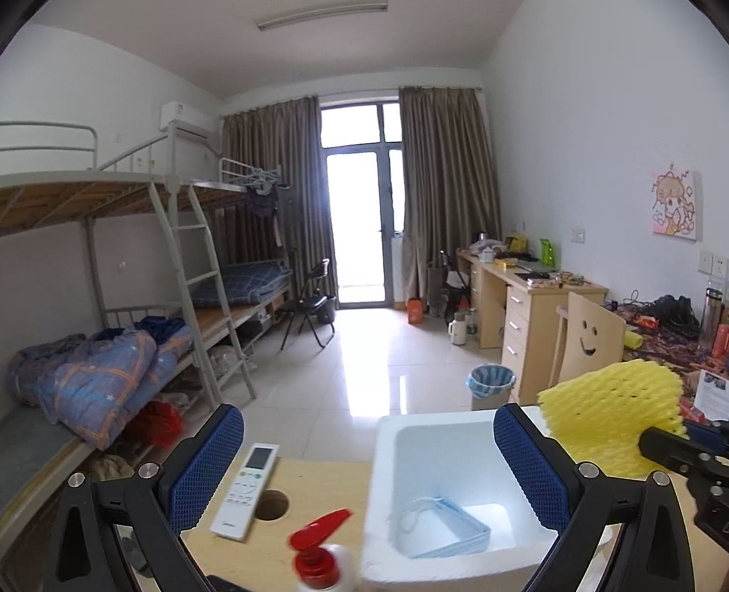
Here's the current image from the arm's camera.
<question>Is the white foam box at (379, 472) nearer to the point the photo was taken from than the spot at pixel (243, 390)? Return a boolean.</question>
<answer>True</answer>
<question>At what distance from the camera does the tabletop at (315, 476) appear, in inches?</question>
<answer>15.1in</answer>
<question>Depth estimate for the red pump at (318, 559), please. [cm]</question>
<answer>12.0cm</answer>
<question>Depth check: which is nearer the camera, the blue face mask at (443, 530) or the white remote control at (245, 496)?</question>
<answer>The blue face mask</answer>
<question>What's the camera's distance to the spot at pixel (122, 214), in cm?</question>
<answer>182.3cm</answer>
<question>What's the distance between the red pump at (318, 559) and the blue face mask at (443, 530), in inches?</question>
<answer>8.4in</answer>
